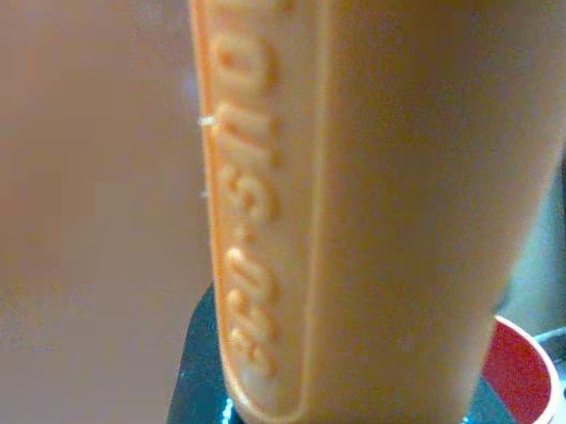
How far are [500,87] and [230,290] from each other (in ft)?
0.146

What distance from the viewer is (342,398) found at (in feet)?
0.203

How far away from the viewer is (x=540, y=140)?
48mm

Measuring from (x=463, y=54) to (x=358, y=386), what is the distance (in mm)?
44

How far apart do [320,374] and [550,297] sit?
0.982m

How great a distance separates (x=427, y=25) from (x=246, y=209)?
1.19 inches

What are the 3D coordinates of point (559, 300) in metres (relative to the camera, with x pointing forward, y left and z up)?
(0.874, -0.542, -0.174)

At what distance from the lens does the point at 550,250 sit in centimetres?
85.6

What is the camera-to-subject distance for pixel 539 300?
0.891 metres

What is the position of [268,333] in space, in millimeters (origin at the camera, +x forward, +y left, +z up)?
(63, 2, -17)

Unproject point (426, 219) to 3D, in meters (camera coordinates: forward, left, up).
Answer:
(0.049, -0.016, -0.001)

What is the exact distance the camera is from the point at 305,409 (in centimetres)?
6.4

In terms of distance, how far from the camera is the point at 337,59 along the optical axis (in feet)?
0.142

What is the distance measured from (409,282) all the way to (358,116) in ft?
0.070

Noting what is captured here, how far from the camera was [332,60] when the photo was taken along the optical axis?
0.143 feet

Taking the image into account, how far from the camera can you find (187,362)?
0.074 meters

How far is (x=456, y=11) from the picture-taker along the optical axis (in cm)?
4.0

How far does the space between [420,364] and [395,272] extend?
15mm
